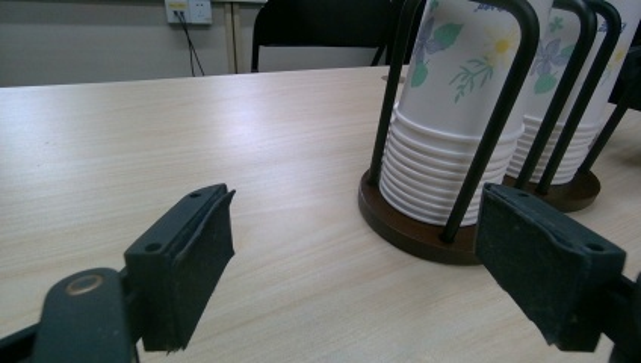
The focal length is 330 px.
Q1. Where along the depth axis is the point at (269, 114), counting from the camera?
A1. 358 mm.

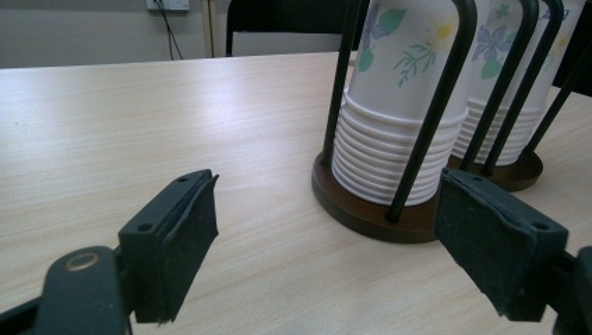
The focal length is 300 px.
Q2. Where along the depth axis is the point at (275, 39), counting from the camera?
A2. 1486 mm.

